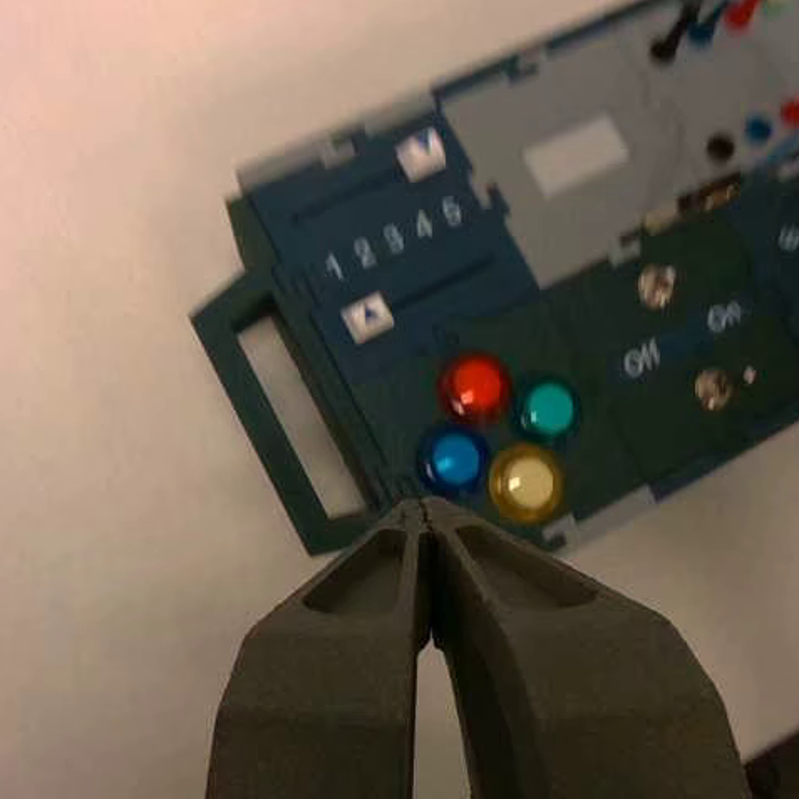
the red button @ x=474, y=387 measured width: 0.030m.
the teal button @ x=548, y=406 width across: 0.023m.
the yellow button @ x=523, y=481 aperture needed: 0.031m.
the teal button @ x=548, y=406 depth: 0.312m.
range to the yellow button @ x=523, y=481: 0.308m.
